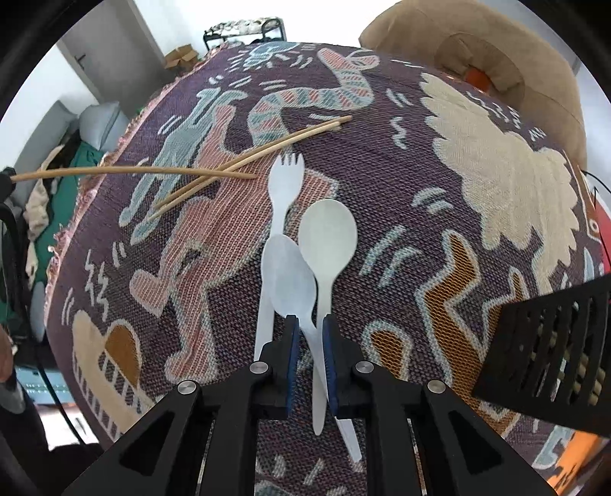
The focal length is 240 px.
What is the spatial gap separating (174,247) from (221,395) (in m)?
0.14

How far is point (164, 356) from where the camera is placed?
0.479 feet

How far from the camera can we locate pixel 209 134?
0.21 m

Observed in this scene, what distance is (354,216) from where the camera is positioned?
6.41 inches

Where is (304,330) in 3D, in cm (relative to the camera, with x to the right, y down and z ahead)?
(-0.3, 4.2, 14.1)

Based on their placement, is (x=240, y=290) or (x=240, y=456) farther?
(x=240, y=290)

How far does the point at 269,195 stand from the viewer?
170mm

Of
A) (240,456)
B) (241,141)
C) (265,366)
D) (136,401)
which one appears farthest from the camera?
(241,141)

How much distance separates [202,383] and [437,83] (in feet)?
1.35

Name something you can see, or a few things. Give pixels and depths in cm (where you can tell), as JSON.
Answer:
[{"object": "white spork", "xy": [280, 190], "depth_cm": 17.0}, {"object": "patterned cloth", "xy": [438, 213], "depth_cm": 15.7}, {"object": "black perforated utensil holder", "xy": [553, 355]}, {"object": "single chopstick", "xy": [133, 169]}]

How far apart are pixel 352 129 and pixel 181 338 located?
22.6 cm

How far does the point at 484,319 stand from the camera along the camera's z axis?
0.13 metres

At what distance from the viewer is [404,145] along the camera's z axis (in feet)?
0.59

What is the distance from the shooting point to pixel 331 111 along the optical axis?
20.0 cm

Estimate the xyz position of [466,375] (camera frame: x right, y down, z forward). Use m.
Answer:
(0.109, 0.078, 0.122)

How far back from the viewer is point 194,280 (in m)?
0.16

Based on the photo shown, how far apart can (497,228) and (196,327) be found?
0.25m

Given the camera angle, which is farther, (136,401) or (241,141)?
(241,141)
